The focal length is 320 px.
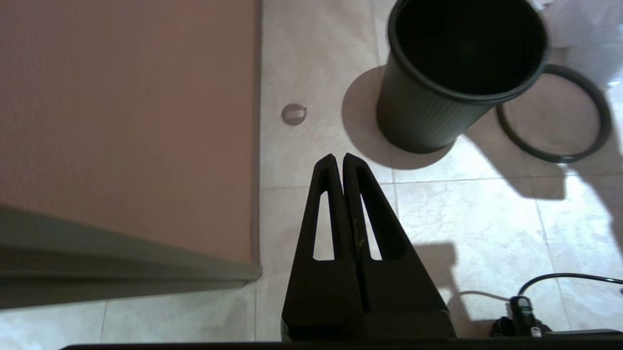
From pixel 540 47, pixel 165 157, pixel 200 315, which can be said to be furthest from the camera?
pixel 200 315

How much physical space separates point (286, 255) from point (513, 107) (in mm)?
680

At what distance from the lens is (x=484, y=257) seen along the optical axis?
0.664 m

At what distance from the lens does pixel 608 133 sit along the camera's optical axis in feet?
2.463

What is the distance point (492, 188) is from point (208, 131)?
0.629 m

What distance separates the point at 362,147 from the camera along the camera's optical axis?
2.522 ft

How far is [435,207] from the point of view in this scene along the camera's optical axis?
2.314 ft

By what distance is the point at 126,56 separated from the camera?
0.806 feet

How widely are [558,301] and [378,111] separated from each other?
54.6 cm

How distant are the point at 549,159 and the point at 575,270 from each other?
0.253 meters

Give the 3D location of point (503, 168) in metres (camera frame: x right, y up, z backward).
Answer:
(0.448, 0.024, -0.734)

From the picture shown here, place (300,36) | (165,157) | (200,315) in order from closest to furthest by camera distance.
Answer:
(165,157)
(200,315)
(300,36)

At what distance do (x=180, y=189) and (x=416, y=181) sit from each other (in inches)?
21.68

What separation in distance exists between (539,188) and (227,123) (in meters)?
0.699

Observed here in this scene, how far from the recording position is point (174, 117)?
1.060 ft

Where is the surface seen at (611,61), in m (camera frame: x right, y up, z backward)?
(0.736, 0.289, -0.768)

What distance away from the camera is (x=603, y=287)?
63.5cm

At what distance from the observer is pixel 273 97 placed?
0.828m

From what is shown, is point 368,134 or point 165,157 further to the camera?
point 368,134

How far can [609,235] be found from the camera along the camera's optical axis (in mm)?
669

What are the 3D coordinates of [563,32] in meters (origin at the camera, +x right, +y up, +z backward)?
(0.641, 0.373, -0.795)

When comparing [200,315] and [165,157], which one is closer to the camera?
[165,157]
